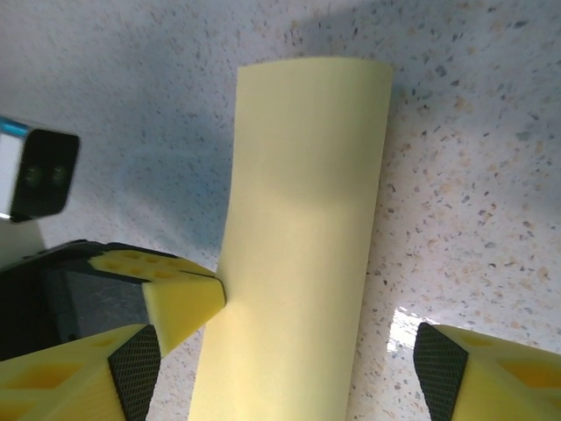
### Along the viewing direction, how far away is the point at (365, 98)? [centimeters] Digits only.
13.8

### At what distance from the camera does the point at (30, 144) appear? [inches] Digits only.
5.6

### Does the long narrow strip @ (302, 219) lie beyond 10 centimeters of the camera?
yes

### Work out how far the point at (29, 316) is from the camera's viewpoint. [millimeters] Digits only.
145

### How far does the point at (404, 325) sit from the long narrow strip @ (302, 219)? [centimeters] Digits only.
7.3

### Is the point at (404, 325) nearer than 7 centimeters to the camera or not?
no

